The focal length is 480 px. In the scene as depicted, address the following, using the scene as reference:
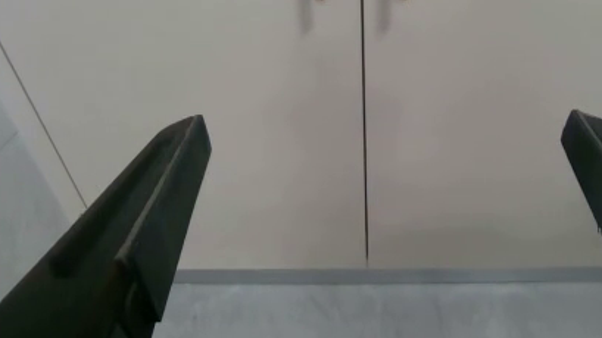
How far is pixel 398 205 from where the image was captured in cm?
65.3

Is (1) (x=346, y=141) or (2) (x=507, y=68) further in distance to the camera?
(1) (x=346, y=141)

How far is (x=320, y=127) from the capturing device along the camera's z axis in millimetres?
578

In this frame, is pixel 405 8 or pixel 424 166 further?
pixel 424 166

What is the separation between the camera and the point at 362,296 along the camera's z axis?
82.1 centimetres

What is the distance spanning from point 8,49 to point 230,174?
27.8cm

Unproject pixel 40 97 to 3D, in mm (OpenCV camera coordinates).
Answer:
(-299, -83, 587)

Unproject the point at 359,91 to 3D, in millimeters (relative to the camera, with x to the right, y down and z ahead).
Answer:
(68, -87, 541)

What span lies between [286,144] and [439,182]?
0.674 ft

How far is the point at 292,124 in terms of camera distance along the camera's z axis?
58.0 cm

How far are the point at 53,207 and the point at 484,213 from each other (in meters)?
0.59

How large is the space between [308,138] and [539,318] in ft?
1.64

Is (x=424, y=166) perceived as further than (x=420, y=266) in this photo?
No

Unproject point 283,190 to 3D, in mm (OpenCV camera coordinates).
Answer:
(-22, 28, 651)

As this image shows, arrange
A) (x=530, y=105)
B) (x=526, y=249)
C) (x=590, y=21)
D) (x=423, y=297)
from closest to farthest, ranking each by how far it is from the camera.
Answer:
(x=590, y=21)
(x=530, y=105)
(x=526, y=249)
(x=423, y=297)

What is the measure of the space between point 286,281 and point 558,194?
46.5cm

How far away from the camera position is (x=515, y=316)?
0.76 meters

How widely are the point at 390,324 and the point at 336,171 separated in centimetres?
31.2

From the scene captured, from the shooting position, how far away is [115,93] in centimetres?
57.2

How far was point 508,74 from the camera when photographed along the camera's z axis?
0.50 metres

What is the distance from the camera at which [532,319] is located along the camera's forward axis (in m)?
0.76

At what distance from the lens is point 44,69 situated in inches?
22.08

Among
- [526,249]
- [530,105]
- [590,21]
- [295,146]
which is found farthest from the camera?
[526,249]
